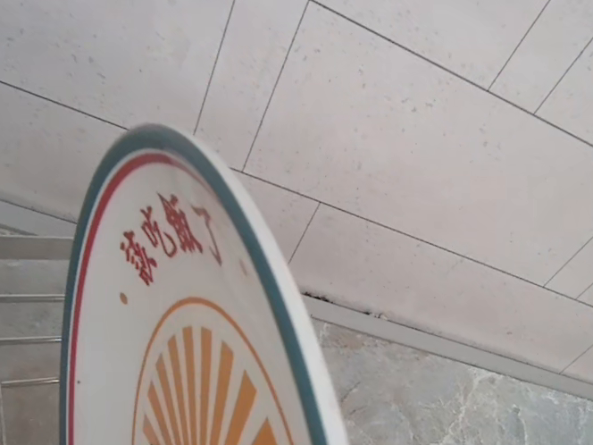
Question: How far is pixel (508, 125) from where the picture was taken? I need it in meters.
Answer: I'd say 0.410 m.

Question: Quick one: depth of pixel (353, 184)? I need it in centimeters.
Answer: Close to 44.7 cm.

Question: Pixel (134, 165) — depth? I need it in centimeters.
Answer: 16.4 cm from the camera.

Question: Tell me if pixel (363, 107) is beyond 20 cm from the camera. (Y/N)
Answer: Y

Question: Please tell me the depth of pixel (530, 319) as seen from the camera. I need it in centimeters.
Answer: It's roughly 53.6 cm from the lens.

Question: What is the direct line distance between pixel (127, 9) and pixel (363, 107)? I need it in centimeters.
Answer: I'd say 14.6 cm.

